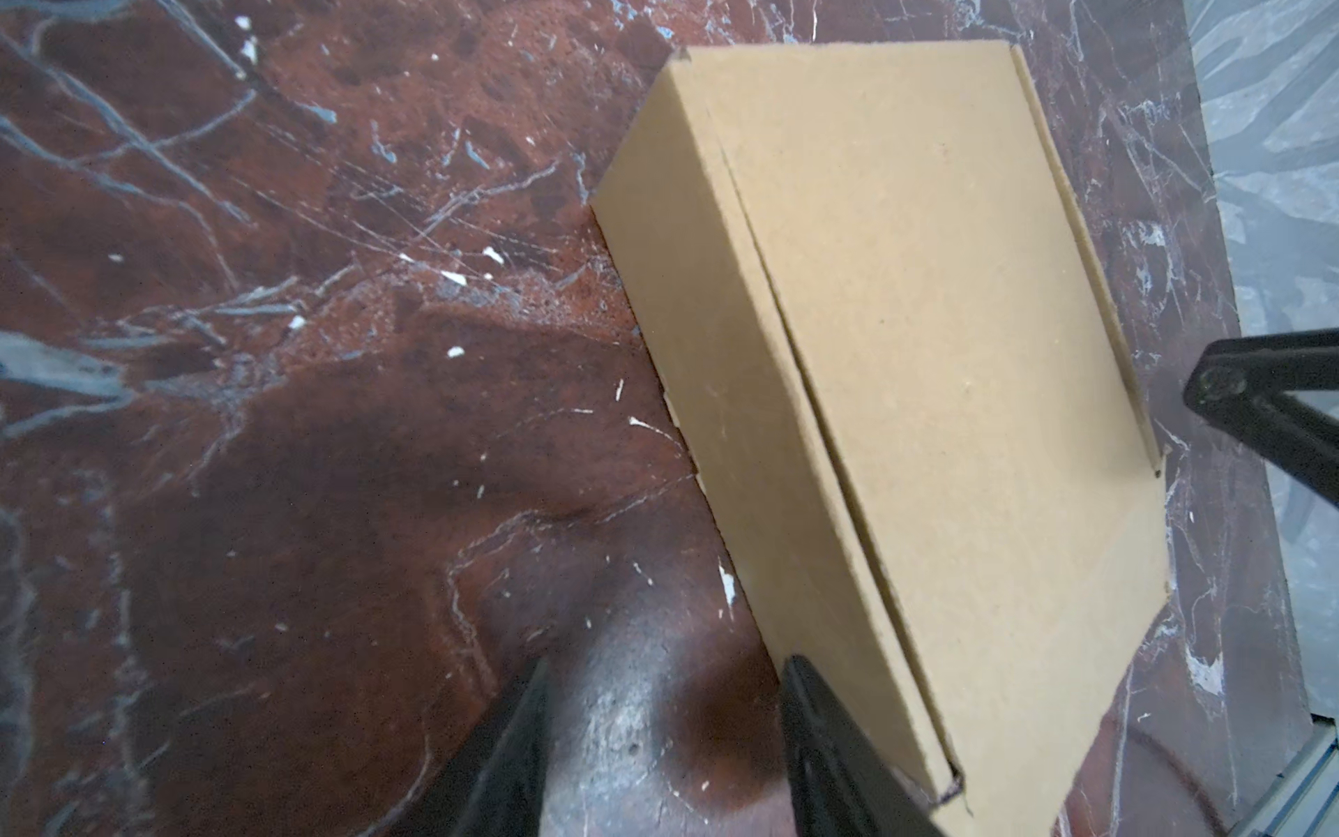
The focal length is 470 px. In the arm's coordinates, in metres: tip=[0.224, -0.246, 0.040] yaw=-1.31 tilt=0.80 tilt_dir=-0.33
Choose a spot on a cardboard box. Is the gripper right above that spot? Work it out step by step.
Cardboard box: pixel (839, 216)
Spot straight below the gripper: (608, 642)
Error right in the image ≈ 0.032 m
Error up in the image ≈ 0.093 m
Image right, in the arm's axes = (cos(yaw), sin(yaw)) = (cos(-1.31), sin(-1.31)) = (0.258, -0.966)
Image up, in the arm's axes = (-sin(yaw), cos(yaw)) = (0.966, 0.258)
Move = error right × image right + error up × image up = 0.032 × (0.258, -0.966) + 0.093 × (0.966, 0.258) = (0.098, -0.007) m
New position = tip + move = (0.224, -0.246) + (0.098, -0.007) = (0.322, -0.253) m
Length of the move = √(0.098² + (-0.007)²) = 0.098 m
Lined up (within 0.02 m)? 0.098 ≥ 0.02, so no
